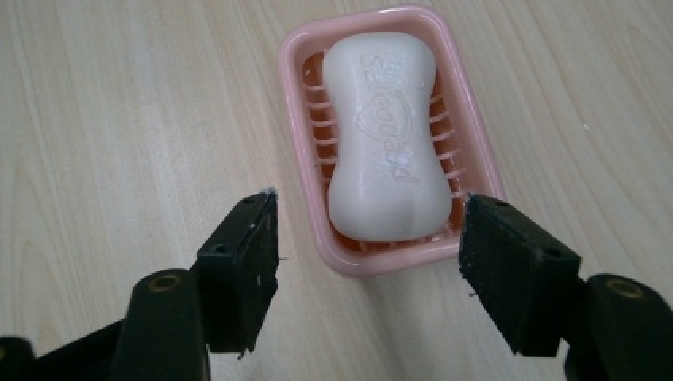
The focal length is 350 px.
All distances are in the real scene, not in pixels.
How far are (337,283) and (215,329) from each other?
0.108 meters

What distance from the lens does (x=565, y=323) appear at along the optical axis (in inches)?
2.65

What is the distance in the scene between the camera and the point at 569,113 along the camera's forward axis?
19.3 centimetres

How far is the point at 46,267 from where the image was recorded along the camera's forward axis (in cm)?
17.4

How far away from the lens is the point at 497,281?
7.9cm

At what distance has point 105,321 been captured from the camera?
0.170 metres

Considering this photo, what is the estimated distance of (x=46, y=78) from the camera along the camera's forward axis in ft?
0.643

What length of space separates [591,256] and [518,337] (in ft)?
0.465

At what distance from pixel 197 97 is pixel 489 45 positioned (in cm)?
17.2

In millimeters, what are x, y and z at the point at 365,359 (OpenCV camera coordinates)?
(14, 82, 166)

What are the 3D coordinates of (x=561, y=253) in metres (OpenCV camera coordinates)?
(0.044, 0.012, 0.067)

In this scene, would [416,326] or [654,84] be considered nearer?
[416,326]

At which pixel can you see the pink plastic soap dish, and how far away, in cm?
[299, 119], 15.7 cm

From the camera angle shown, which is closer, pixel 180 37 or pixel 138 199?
pixel 138 199

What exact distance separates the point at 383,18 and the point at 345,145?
73 millimetres

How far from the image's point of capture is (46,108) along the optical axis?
0.629ft

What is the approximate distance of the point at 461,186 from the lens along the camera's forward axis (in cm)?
16.8
